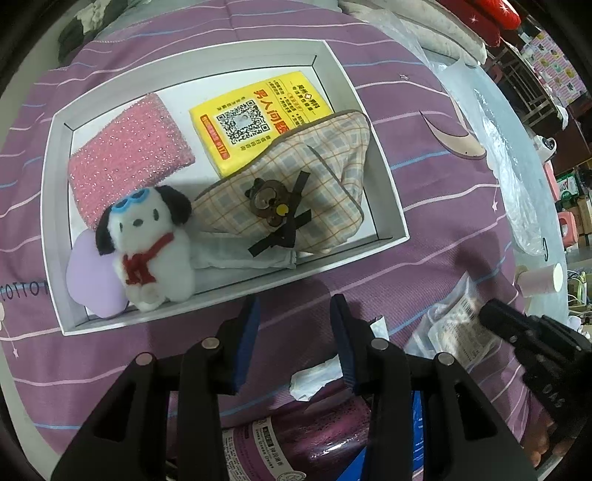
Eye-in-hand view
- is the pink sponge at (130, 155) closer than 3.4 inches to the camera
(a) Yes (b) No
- (b)
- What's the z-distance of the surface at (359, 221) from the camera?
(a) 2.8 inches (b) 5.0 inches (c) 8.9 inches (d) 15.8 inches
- (b)
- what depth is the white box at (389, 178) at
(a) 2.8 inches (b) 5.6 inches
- (b)
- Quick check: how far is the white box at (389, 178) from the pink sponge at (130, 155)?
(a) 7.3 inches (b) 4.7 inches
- (a)
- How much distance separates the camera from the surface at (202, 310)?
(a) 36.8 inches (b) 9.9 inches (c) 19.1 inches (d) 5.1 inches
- (d)
